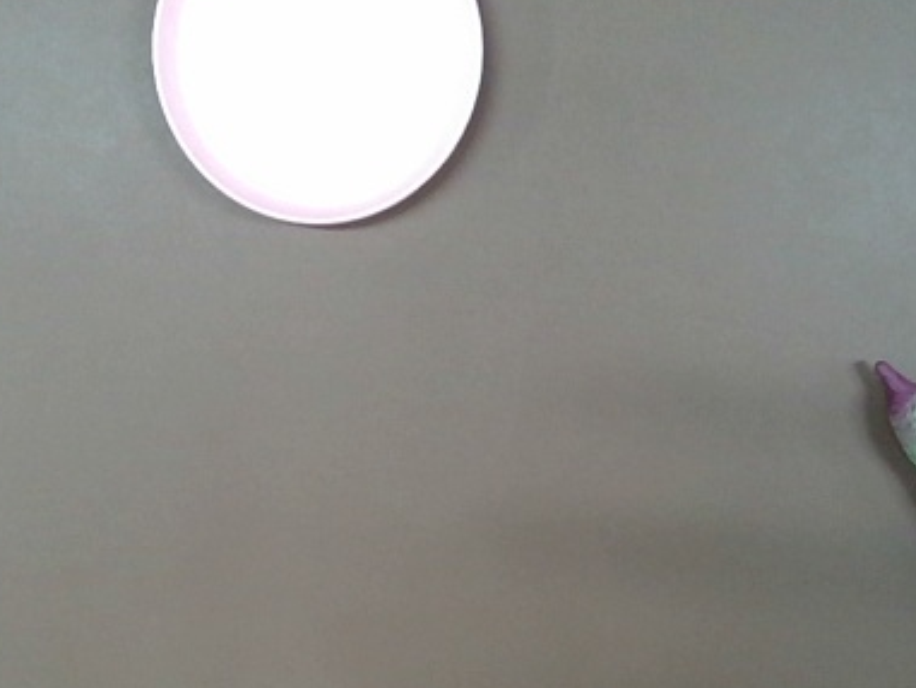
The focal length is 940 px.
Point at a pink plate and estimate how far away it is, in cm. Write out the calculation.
Position in the image: (318, 46)
Endpoints: (152, 49), (482, 49)
Apparent span = 482 - 152 = 330 px
True span ≈ 19.8 cm
Depth = focal length · true span / apparent span = 940 · 19.8 / 330 = 56.4 cm
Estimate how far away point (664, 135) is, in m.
0.58
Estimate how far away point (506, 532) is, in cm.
63.1
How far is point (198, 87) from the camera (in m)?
0.57
